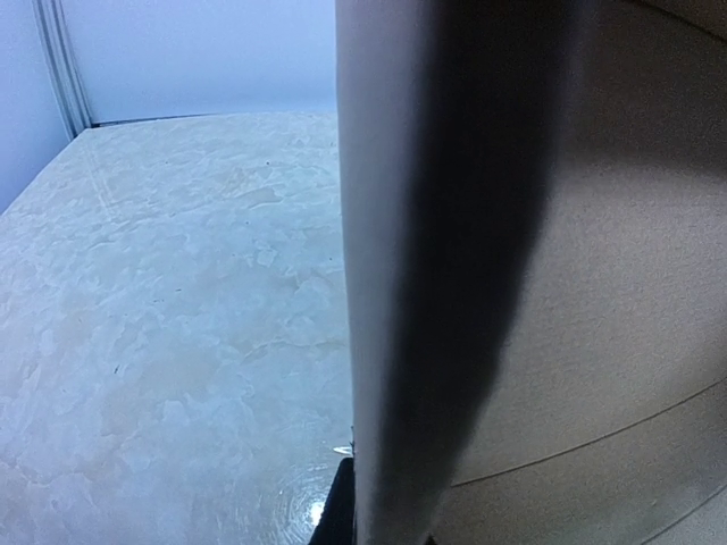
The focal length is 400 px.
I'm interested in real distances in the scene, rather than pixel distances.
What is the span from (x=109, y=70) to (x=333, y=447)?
1.920ft

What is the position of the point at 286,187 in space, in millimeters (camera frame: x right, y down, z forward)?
(-70, -77, 350)

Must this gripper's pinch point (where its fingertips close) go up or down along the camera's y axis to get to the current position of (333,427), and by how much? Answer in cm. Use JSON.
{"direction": "down", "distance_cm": 3.0}

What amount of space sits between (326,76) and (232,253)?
1.025 feet

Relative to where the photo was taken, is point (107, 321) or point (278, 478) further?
point (107, 321)

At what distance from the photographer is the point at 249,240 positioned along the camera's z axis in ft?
0.987

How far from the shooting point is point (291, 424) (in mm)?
200

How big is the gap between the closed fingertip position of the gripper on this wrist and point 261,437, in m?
0.118

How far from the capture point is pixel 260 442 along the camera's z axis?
0.628 feet

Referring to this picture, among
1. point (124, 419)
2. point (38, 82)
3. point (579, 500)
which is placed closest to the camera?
point (579, 500)

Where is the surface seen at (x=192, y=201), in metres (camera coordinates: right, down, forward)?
(-0.155, -0.065, 0.336)

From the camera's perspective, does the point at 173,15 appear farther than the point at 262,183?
Yes

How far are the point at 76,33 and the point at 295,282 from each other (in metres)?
0.525

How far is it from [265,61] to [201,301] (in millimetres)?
361

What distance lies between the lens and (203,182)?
0.358m

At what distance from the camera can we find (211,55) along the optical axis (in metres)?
0.451

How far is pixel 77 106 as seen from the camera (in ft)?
1.549

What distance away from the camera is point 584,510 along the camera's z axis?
152 mm

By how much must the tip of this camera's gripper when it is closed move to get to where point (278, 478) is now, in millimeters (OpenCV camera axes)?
(-44, 51, 84)

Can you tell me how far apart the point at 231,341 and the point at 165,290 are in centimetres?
7.2

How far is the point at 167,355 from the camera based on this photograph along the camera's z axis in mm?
225

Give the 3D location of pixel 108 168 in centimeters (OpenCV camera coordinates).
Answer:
(-29.4, -12.0, 38.5)

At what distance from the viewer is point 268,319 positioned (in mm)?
248

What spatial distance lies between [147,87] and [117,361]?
1.456 ft

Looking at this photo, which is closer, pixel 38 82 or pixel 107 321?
pixel 107 321

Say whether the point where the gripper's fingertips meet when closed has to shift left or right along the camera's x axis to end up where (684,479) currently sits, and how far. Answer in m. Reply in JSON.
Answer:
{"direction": "right", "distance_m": 0.178}

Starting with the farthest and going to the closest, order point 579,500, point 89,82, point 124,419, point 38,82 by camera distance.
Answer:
point 89,82
point 38,82
point 124,419
point 579,500
